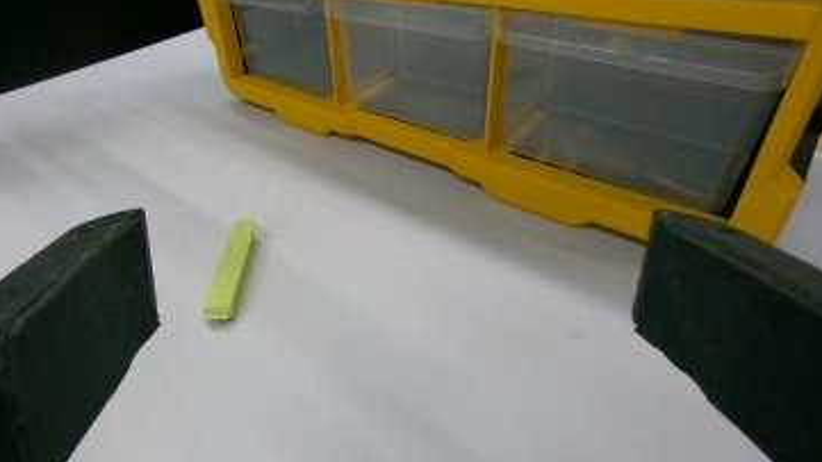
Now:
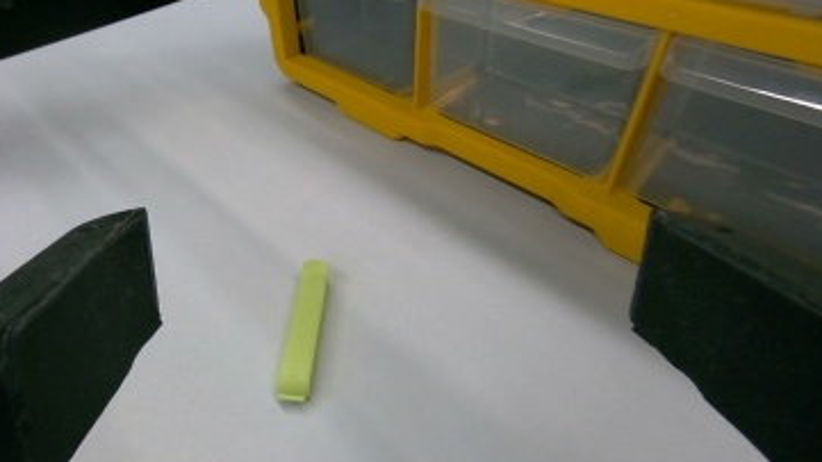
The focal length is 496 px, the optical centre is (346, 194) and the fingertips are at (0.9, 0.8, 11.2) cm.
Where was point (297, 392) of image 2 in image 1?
[220, 312]
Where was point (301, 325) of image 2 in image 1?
[227, 264]
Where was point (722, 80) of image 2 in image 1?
[537, 37]
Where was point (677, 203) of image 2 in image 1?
[545, 154]
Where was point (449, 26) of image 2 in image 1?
[353, 28]
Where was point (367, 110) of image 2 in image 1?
[300, 112]
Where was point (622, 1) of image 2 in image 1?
out of view
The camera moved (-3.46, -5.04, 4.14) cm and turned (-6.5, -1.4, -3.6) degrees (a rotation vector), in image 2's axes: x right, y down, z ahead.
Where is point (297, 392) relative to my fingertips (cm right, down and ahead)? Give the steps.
In image 1: (220, 312)
Lens distortion: small
Corrected for the turn = (220, 312) rotated by (6.5, 1.4, 3.6) degrees = (230, 246)
Disparity in y = 246 - 392 = -146 px
Pixels from centre = 246 - 194 = 52 px
Depth = (focal length * move down - pixels from centre * move ahead) / disparity = (496 * (-5.04) - 52 * 4.14) / (-146) = (-2499.84 - 215.28) / (-146) = -2715.12 / (-146) = 18.6 cm
Right of the camera = (x - centre x) * depth / focal length = (297 - 346) * 18.6 / 496 = -1.8 cm
Down from the camera = (y - centre y) * depth / focal length = (392 - 194) * 18.6 / 496 = 7.4 cm
Offset = (right, down, depth) - fingertips = (-1.8, 7.4, 18.6) - (0.9, 0.8, 11.2) = (-2.7, 6.6, 7.4) cm
Would closing now pinch that exact spot? no
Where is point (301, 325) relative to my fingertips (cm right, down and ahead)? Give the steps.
In image 1: (227, 264)
Lens distortion: small
Corrected for the turn = (227, 264) rotated by (6.5, 1.4, 3.6) degrees = (238, 200)
Disparity in y = 200 - 325 = -125 px
Pixels from centre = 200 - 194 = 6 px
Depth = (focal length * move down - pixels from centre * move ahead) / disparity = (496 * (-5.04) - 6 * 4.14) / (-125) = (-2499.84 - 24.84) / (-125) = -2524.68 / (-125) = 20.2 cm
Right of the camera = (x - centre x) * depth / focal length = (301 - 346) * 20.2 / 496 = -1.8 cm
Down from the camera = (y - centre y) * depth / focal length = (325 - 194) * 20.2 / 496 = 5.3 cm
Offset = (right, down, depth) - fingertips = (-1.8, 5.3, 20.2) - (0.9, 0.8, 11.2) = (-2.7, 4.5, 9.0) cm
Would closing now pinch that exact spot? no
